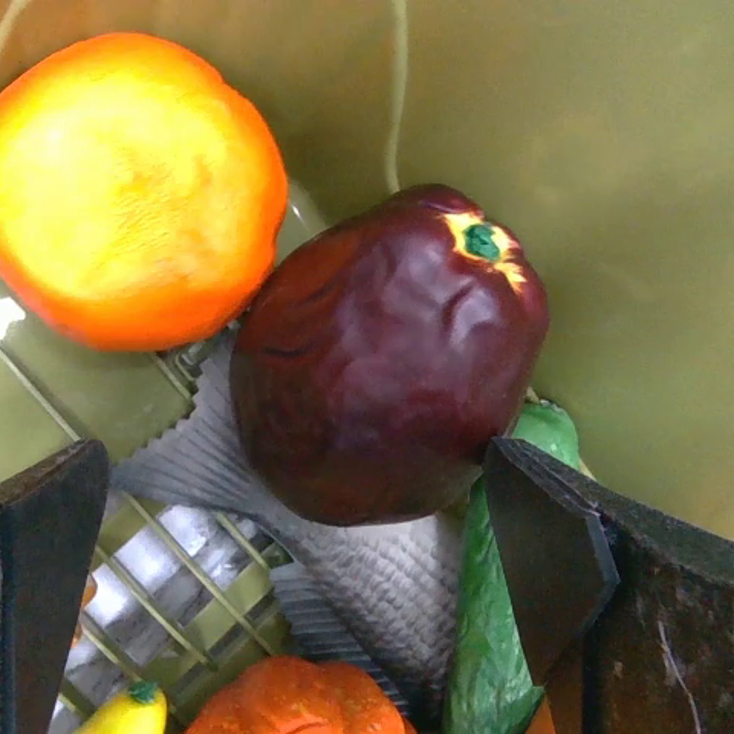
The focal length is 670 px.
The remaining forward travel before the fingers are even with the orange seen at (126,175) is 4.1 centimeters.
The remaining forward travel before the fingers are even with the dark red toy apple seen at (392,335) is 1.1 centimeters.
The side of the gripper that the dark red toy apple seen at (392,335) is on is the right.
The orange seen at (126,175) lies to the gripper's left.
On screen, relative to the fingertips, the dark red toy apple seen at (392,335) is higher.
